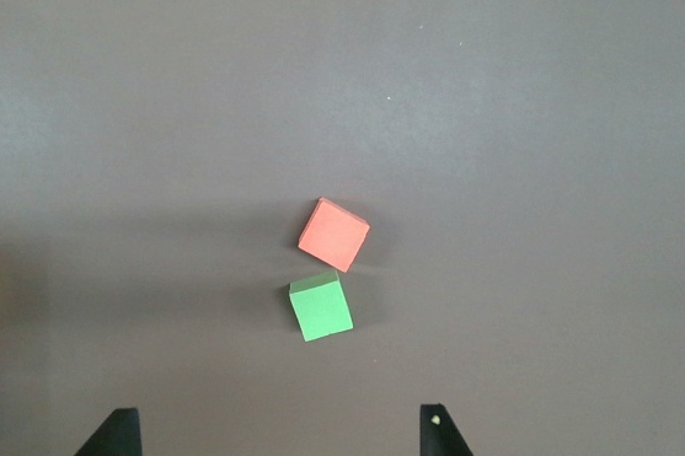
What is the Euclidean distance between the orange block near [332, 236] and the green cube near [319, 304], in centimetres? 7.9 centimetres
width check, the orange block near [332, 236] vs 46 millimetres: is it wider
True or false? true
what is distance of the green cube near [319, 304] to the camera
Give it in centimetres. 54.2 centimetres
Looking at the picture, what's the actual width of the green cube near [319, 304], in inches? 2.3 inches
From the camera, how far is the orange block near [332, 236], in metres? 0.529 metres
